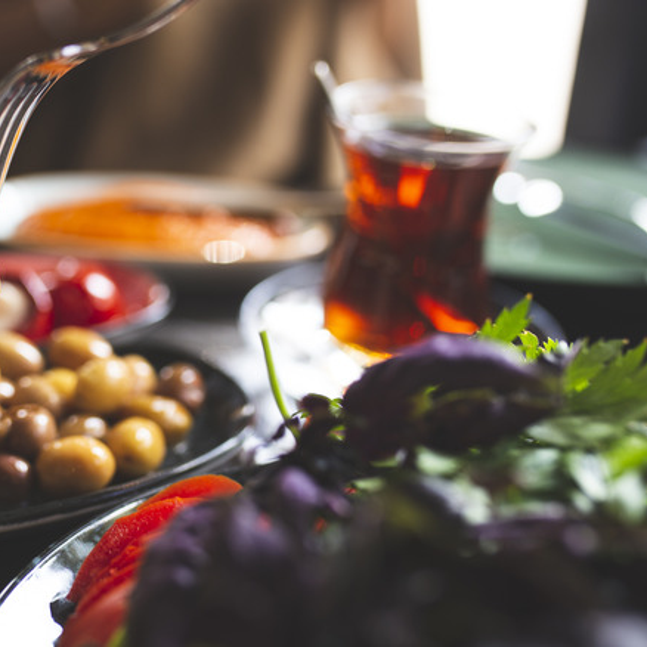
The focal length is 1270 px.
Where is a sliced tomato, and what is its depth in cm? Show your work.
Position in the image: (123, 541)
Opposite edges: (67, 594), (182, 498)
Apparent span = √((182 - 67)² + (594 - 498)²) = 150 px
Actual span ≈ 3.7 cm
Depth = focal length × actual span / apparent span = 1270 × 3.7 / 150 = 31.3 cm
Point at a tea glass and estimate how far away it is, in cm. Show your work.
Position in the image: (411, 211)
Opposite edges: (384, 356), (432, 93)
Apparent span = √((432 - 384)² + (356 - 93)²) = 267 px
Actual span ≈ 9.1 cm
Depth = focal length × actual span / apparent span = 1270 × 9.1 / 267 = 43.3 cm
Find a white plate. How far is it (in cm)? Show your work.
Position in the image: (175, 191)
Opposite edges: (0, 203), (331, 229)
Apparent span = √((331 - 0)² + (229 - 203)²) = 332 px
Actual span ≈ 15.8 cm
Depth = focal length × actual span / apparent span = 1270 × 15.8 / 332 = 60.4 cm
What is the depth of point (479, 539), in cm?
25.0
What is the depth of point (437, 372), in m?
0.272
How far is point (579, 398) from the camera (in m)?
0.285
